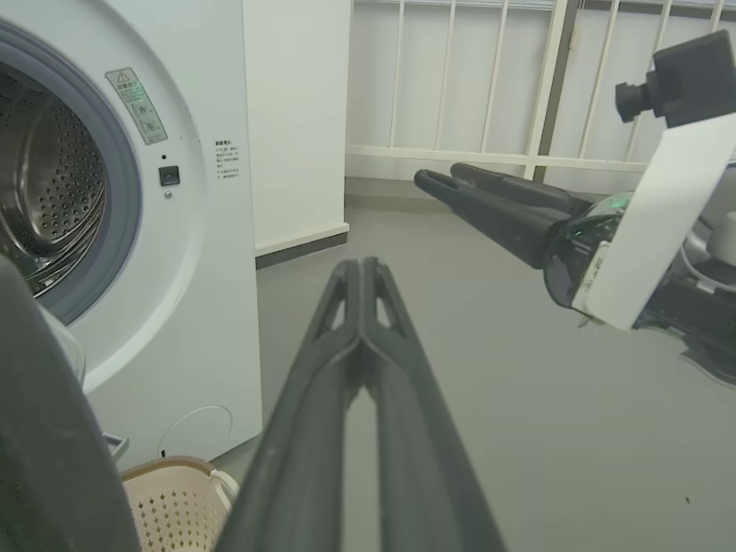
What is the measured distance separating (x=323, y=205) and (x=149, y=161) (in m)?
0.951

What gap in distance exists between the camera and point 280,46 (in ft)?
3.691

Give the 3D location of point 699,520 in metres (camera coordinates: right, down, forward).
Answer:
(0.513, 0.379, 0.679)

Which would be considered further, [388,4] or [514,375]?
[388,4]

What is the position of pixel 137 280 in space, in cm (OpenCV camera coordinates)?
(-28.0, 0.5, 52.9)

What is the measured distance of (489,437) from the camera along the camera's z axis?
815 mm

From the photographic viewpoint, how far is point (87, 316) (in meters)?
0.507

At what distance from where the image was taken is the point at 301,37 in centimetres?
115.4

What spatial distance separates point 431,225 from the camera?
1.728 meters

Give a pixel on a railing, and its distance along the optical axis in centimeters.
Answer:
[553, 53], 177.7 centimeters

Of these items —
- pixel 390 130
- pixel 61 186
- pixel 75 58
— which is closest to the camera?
pixel 75 58

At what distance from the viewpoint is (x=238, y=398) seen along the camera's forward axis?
0.690 meters

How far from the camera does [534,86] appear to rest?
1.894 metres

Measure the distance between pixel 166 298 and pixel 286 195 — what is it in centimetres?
80.0

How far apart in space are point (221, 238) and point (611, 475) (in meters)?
0.737

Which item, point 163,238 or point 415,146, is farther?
point 415,146

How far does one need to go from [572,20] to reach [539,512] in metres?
1.831

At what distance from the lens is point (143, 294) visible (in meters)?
0.540
